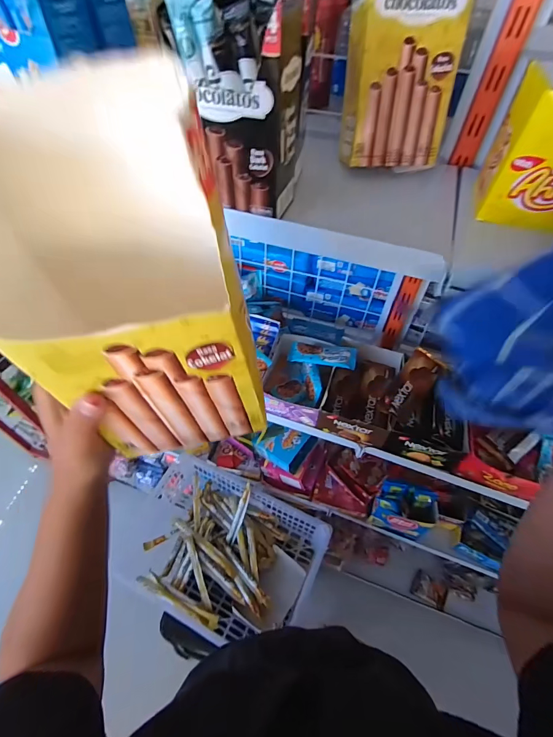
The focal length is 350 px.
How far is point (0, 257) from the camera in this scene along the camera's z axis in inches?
7.31

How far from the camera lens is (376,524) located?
0.920 meters

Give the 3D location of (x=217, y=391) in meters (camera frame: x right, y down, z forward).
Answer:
(-0.038, 0.015, 0.222)

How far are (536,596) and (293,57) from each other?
505mm

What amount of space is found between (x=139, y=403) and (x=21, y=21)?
0.365 meters

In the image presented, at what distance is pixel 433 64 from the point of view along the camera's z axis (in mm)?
396

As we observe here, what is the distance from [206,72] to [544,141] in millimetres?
319

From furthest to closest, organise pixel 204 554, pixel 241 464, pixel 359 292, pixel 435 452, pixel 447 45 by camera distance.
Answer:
1. pixel 241 464
2. pixel 204 554
3. pixel 359 292
4. pixel 435 452
5. pixel 447 45

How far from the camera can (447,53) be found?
38.8 centimetres

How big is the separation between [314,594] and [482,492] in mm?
819

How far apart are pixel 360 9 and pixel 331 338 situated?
541mm

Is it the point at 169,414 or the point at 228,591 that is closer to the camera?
the point at 169,414

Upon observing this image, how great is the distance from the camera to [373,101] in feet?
1.353

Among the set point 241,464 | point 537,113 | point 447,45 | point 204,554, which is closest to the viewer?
point 537,113

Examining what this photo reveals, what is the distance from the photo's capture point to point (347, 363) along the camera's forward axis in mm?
662

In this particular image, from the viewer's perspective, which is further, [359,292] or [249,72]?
[359,292]

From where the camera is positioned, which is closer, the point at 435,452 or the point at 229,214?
the point at 229,214

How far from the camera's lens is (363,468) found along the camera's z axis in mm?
967

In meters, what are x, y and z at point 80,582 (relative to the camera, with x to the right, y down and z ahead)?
(-0.169, 0.185, 0.301)

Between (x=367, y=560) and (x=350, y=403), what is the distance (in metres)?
0.778

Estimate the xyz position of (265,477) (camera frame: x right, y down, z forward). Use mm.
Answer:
(-30, 307, 984)

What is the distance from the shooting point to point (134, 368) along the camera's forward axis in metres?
0.191

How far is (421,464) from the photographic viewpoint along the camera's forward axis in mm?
632
